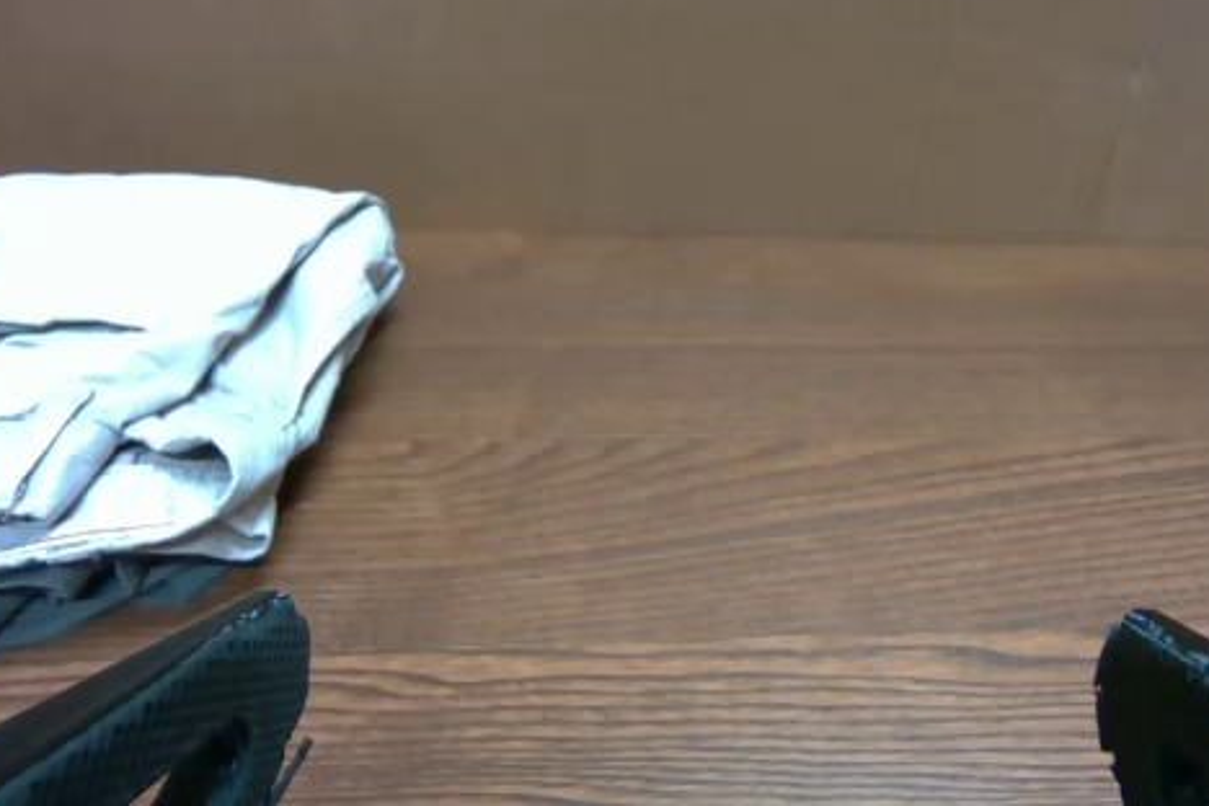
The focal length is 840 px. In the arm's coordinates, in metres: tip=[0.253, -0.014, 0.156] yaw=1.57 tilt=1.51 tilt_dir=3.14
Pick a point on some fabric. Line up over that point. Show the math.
Fabric: at (130, 313)
Going straight down, the gripper lands: below the image
Gap right in the image ≈ -0.239 m
Gap up in the image ≈ 0.245 m
Image right, in the arm's axes = (cos(yaw), sin(yaw)) = (cos(1.57), sin(1.57)) = (0.001, 1.000)
Image up, in the arm's axes = (-sin(yaw), cos(yaw)) = (-1.000, 0.001)
Move = gap right * image right + gap up * image up = -0.239 * (0.001, 1.000) + 0.245 * (-1.000, 0.001) = (-0.245, -0.239) m
Target = tip + move = (0.253, -0.014) + (-0.245, -0.239) = (0.008, -0.253) m
Distance to move = sqrt((-0.245)^2 + (-0.239)^2) = 0.342 m
Lined up already (within 0.02 m)? 0.342 >= 0.02, so no
